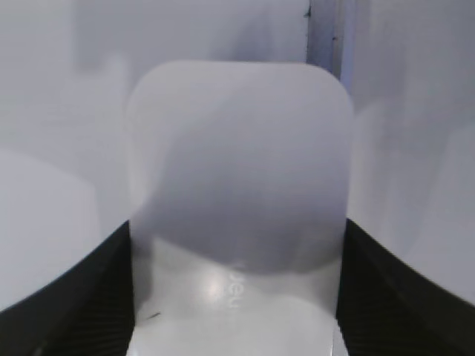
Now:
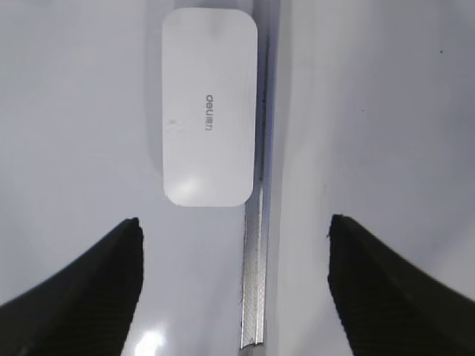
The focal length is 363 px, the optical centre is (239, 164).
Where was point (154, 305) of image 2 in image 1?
out of view
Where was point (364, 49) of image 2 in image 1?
out of view
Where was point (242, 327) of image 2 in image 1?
out of view
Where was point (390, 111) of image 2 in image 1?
out of view
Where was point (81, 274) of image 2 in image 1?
on the gripper
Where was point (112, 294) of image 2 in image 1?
on the gripper
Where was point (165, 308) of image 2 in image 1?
out of view
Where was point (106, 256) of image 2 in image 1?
on the gripper
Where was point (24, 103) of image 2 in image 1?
out of view
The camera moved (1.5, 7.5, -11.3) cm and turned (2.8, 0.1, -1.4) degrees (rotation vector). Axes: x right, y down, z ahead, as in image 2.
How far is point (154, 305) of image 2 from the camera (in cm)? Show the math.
Same point in image 1: out of view, so can't triangulate
Depth ≈ 29.3 cm
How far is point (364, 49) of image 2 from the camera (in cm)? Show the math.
Same point in image 1: out of view, so can't triangulate
Depth ≈ 28.0 cm
